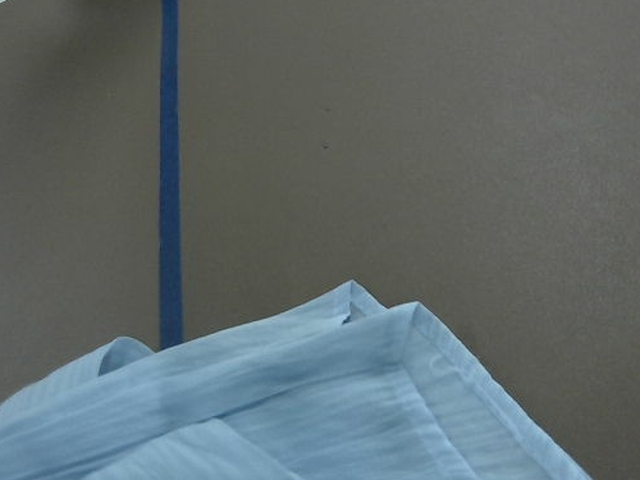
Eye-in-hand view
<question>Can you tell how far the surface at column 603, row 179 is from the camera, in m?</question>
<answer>Looks like 0.207 meters.</answer>
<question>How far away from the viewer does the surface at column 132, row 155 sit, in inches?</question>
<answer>I'd say 11.5 inches.</answer>
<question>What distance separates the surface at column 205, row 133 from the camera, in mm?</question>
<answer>It's 284 millimeters away.</answer>
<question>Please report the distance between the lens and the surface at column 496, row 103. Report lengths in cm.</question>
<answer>Around 23.9 centimeters.</answer>
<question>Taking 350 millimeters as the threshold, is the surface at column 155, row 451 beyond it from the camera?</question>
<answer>no</answer>
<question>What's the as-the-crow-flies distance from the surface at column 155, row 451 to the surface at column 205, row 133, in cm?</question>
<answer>They're about 14.9 centimeters apart.</answer>
